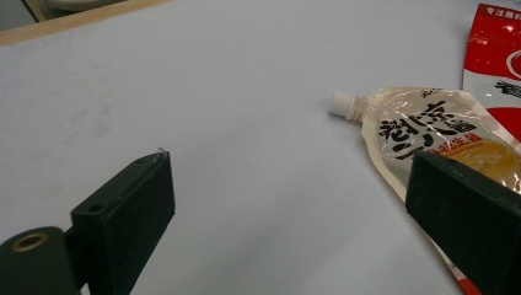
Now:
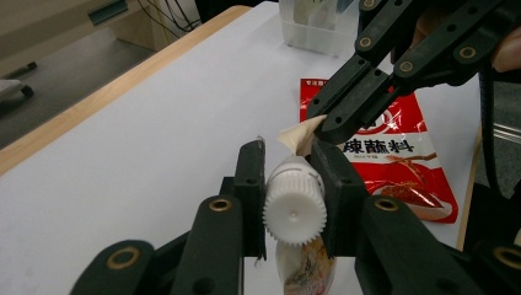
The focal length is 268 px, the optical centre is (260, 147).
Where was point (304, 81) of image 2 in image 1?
[483, 8]
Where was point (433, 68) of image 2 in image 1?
moved
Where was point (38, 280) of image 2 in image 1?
[114, 122]
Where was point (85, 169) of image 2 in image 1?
[186, 35]
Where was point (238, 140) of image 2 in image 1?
[375, 55]
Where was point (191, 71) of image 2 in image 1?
out of view
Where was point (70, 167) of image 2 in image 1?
[171, 30]
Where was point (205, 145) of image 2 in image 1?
[331, 49]
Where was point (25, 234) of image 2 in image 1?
[111, 75]
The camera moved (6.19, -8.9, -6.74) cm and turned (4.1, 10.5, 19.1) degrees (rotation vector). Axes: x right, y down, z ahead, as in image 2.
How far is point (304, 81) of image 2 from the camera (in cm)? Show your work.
In image 1: (483, 8)
Lens distortion: small
Without the rotation = (483, 8) rotated by (-4.1, -10.5, -19.1) degrees = (360, -4)
Disparity in y = -4 - 81 = -85 px
Pixels from centre = -4 - 147 = -151 px
Depth = (focal length * move down - pixels from centre * move ahead) / disparity = (268 * (-8.9) - (-151) * (-6.74)) / (-85) = (-2385.2 - 1017.74) / (-85) = -3402.94 / (-85) = 40.0 cm
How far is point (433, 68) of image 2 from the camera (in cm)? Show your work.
In image 1: it moved, so can't triangulate
Depth: about 12.0 cm
